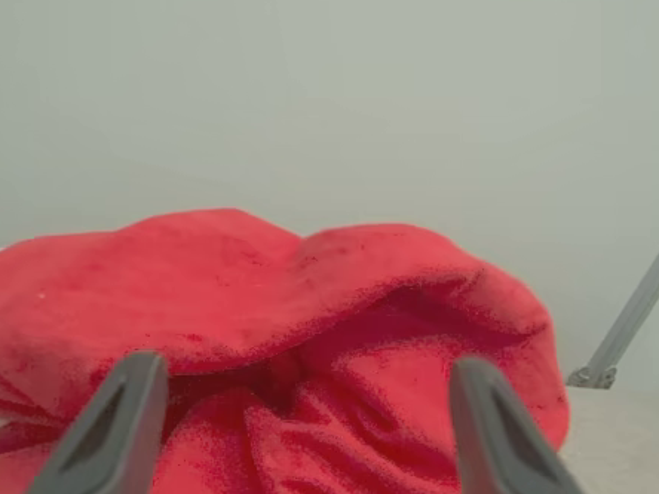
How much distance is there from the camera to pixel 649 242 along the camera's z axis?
3.849 ft

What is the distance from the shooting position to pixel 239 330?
0.158 meters

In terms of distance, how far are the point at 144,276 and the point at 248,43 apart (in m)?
0.532

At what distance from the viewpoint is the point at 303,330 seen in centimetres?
15.4

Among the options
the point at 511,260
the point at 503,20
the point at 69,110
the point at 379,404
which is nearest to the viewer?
the point at 379,404

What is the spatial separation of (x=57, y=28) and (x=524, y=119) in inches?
21.34

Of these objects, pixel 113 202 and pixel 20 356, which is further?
pixel 113 202

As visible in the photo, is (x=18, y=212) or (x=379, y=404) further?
(x=18, y=212)

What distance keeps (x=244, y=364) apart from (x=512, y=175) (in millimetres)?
818

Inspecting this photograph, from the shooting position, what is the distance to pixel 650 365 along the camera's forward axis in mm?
1293

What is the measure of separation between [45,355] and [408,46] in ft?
2.166

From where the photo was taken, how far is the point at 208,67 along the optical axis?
26.19 inches

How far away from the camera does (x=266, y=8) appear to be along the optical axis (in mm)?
667

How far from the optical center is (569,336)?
117.3 centimetres

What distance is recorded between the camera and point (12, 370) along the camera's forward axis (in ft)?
0.545

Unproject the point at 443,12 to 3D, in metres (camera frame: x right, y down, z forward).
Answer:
(0.113, -0.233, 0.768)

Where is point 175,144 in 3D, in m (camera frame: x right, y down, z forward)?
(-0.142, -0.092, 0.680)

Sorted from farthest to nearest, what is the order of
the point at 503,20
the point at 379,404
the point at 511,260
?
the point at 511,260 > the point at 503,20 > the point at 379,404

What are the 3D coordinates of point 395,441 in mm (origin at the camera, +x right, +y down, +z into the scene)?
(13, 40, 147)

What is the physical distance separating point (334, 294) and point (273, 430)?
32mm

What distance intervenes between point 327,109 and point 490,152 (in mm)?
245

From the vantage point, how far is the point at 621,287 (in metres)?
1.194
